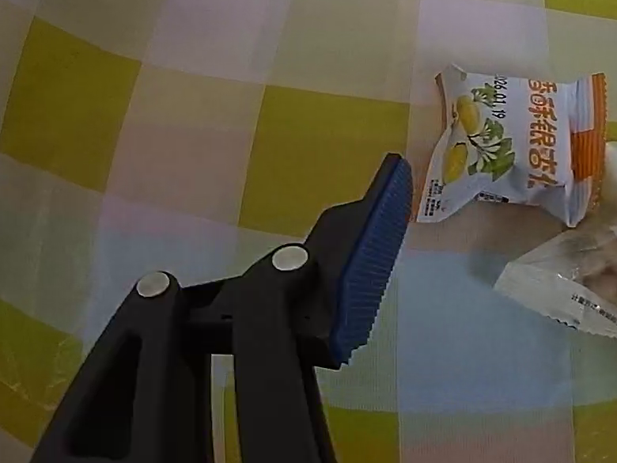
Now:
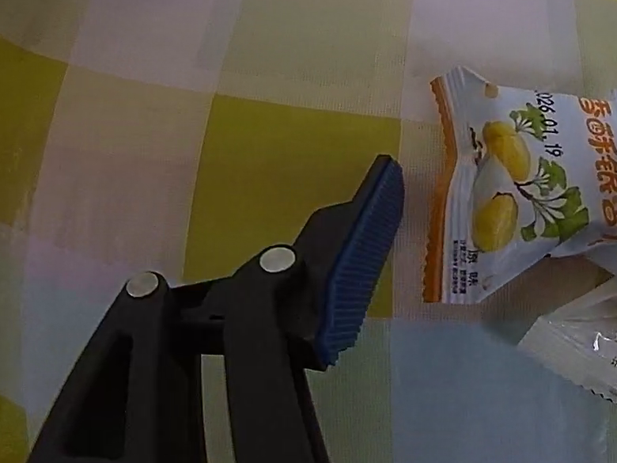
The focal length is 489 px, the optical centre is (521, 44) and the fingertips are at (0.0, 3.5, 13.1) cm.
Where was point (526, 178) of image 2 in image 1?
[475, 132]
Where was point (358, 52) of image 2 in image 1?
[377, 55]
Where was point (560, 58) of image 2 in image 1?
[532, 59]
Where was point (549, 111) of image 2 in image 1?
[501, 88]
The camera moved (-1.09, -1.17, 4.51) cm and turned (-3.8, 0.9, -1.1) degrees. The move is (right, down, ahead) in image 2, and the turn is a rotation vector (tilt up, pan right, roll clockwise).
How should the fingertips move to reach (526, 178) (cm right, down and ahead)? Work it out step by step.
Same point in image 1: (475, 132)
Lens distortion: small
Without the rotation = (475, 132) rotated by (3.8, -0.9, 1.1) degrees = (466, 98)
Disparity in y = 98 − 178 = -80 px
Pixels from centre = 98 − 44 = 54 px
Depth = (focal length × move down − pixels from centre × move ahead) ÷ disparity = (489 × (-1.17) − 54 × 4.51) ÷ (-80) = (-572.13 − 243.54) ÷ (-80) = -815.67 ÷ (-80) = 10.2 cm
Right of the camera = (x − centre x) × depth ÷ focal length = (526 − 521) × 10.2 ÷ 489 = 0.1 cm
Down from the camera = (y − centre y) × depth ÷ focal length = (178 − 44) × 10.2 ÷ 489 = 2.8 cm
Offset = (right, down, depth) − fingertips = (0.1, 2.8, 10.2) − (0.0, 3.5, 13.1) = (0.1, -0.7, -2.9) cm
Is that point where the fingertips would close? maybe
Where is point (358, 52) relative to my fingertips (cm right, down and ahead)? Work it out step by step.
Same point in image 1: (377, 55)
Lens distortion: small
Without the rotation = (377, 55) rotated by (3.8, -0.9, 1.1) degrees = (369, 20)
Disparity in y = 20 − 52 = -32 px
Pixels from centre = 20 − 44 = -24 px
Depth = (focal length × move down − pixels from centre × move ahead) ÷ disparity = (489 × (-1.17) − (-24) × 4.51) ÷ (-32) = (-572.13 − (-108.24)) ÷ (-32) = -463.89 ÷ (-32) = 14.5 cm
Right of the camera ≈ -5.0 cm
Down from the camera ≈ 0.2 cm
Offset = (right, down, depth) − fingertips = (-5.0, 0.2, 14.5) − (0.0, 3.5, 13.1) = (-5.0, -3.3, 1.4) cm
Is that point where the fingertips would close? no
